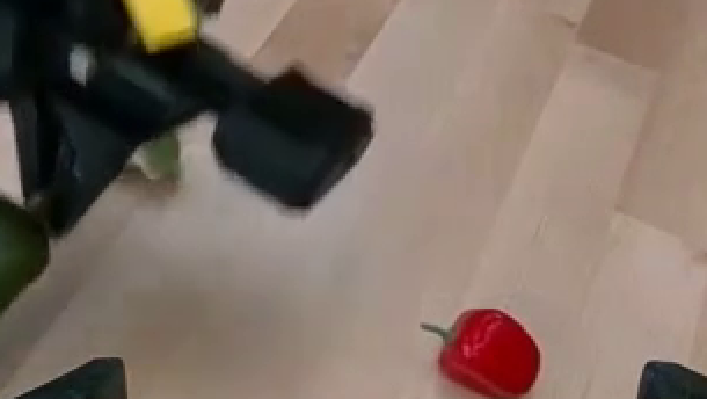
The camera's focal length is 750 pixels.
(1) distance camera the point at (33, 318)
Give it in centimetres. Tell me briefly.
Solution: The camera sees the point at (33, 318) at a depth of 28.2 cm.
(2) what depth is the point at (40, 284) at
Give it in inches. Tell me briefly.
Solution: In camera coordinates, the point at (40, 284) has a depth of 11.5 in.
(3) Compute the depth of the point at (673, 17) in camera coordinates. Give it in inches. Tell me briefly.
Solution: Measured from the camera, the point at (673, 17) is 17.1 in away.
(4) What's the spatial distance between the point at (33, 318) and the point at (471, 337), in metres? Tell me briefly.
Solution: The straight-line distance between the point at (33, 318) and the point at (471, 337) is 0.168 m.
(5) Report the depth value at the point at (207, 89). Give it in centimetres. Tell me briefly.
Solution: The point at (207, 89) lies at roughly 22.2 cm from the camera.
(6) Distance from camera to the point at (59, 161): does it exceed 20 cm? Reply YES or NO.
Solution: YES.
